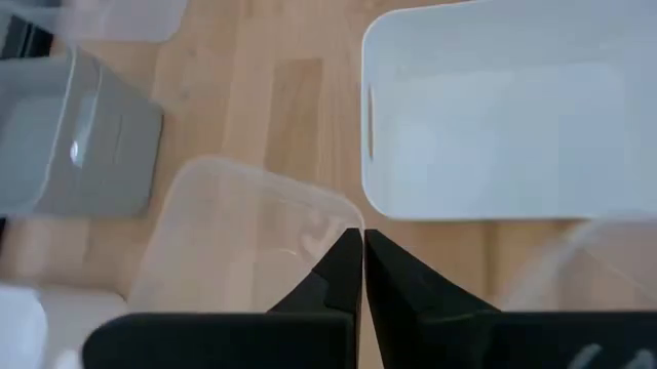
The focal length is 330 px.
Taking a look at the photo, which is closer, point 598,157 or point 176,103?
point 598,157

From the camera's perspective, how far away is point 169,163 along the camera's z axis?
1.074ft

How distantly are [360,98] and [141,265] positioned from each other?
0.845ft

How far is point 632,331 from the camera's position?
3.5cm

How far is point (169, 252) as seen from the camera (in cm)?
30.8

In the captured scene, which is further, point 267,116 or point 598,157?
point 267,116

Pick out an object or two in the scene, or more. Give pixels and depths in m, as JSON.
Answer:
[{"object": "white basket", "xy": [503, 114], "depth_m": 0.262}]

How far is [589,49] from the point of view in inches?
9.28

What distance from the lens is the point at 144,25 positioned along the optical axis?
0.36 metres

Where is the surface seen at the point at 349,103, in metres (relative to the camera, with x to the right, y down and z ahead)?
(0.016, -0.075, 0.296)

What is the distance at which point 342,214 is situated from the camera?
27.8 centimetres

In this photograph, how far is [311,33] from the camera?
12.53 inches

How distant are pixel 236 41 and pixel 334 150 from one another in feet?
0.52

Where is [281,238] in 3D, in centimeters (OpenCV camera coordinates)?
(-4.2, 4.4, 28.6)

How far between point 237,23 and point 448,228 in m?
0.29

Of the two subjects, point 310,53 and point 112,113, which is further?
point 310,53

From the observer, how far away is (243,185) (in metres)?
0.30

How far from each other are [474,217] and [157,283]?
0.28 meters
